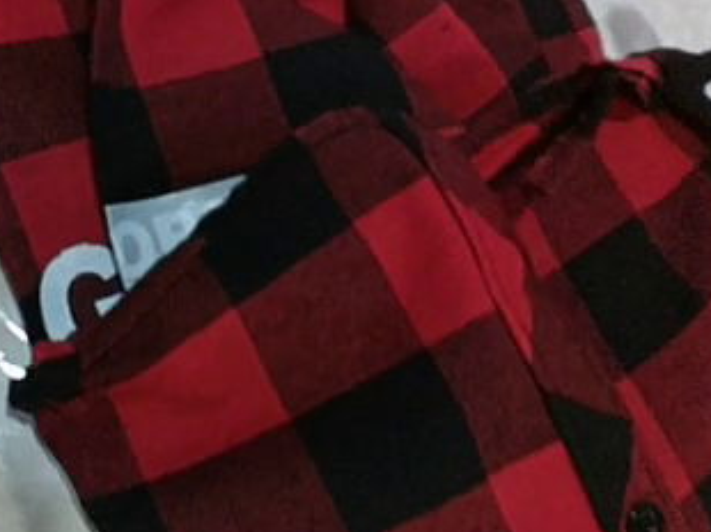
<question>From this vantage point, how far off is the point at (668, 287)? A rough figure will do.</question>
<answer>24 centimetres.</answer>
<question>Check whether the distance from the camera to the point at (475, 324) exceeds 9.3 centimetres. (Y/N)</question>
<answer>Y.</answer>
<question>How far is the point at (684, 519) from me, looking through this camera? A rough figure will do.</question>
<answer>21 centimetres.</answer>
<question>Compute the depth of the point at (90, 381) in camera coordinates. A rough figure will do.</question>
<answer>19 centimetres.</answer>
<question>Quick check: how far is the point at (684, 519) from the point at (67, 53)? A rough figure will do.</question>
<answer>23 centimetres.</answer>
<question>The point at (26, 189) — depth? A rough figure will do.</question>
<answer>20 centimetres.</answer>
<question>Where along the depth axis is the point at (67, 53), counting from the camera? A rough figure will do.</question>
<answer>21 centimetres.</answer>
